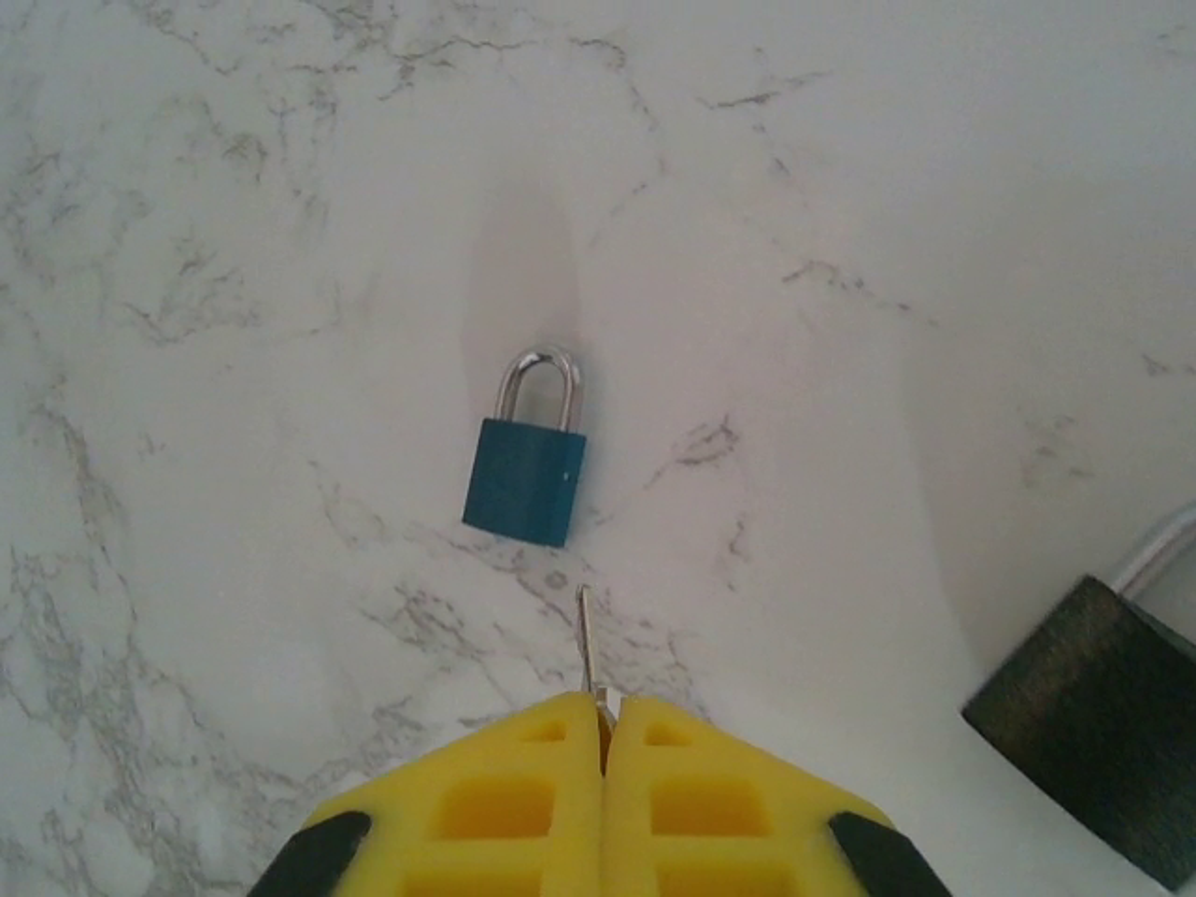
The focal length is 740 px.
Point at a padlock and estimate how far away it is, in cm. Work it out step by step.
Pixel: (526, 475)
Opposite edges: (512, 537), (552, 346)
Size in pixels = sqrt((552 - 512)^2 + (537 - 346)^2) = 195 px
Real size ≈ 4.3 cm
Depth = focal length * real size / size in pixels = 740 * 4.3 / 195 = 16.3 cm
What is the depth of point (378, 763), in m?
0.178
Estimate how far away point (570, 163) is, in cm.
17.0
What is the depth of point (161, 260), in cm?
25.5
